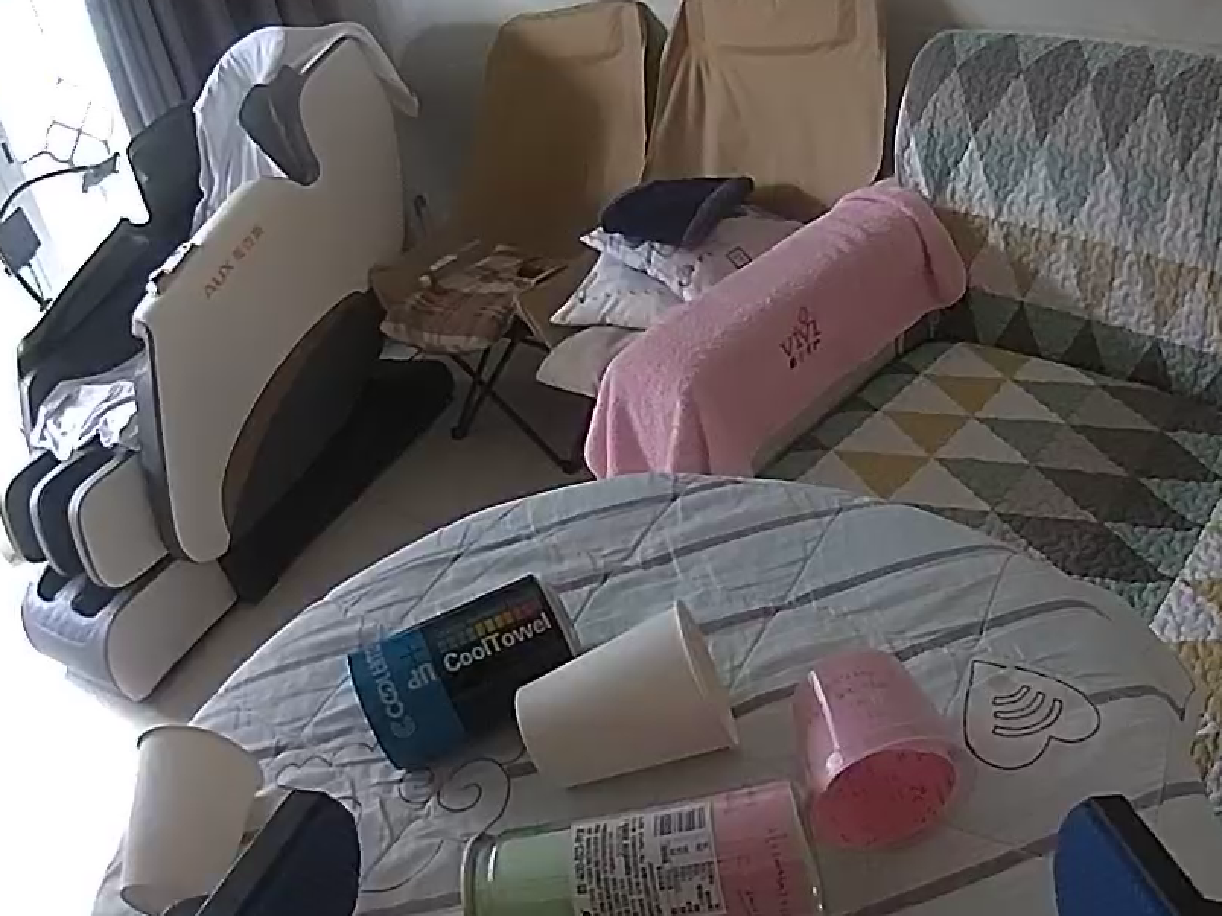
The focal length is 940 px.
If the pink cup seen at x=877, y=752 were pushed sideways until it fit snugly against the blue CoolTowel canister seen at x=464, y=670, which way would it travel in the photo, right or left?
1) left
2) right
1) left
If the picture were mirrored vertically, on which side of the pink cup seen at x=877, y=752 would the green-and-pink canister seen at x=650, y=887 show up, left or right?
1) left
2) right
1) left
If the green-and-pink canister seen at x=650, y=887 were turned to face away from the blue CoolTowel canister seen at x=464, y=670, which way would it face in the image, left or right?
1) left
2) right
2) right
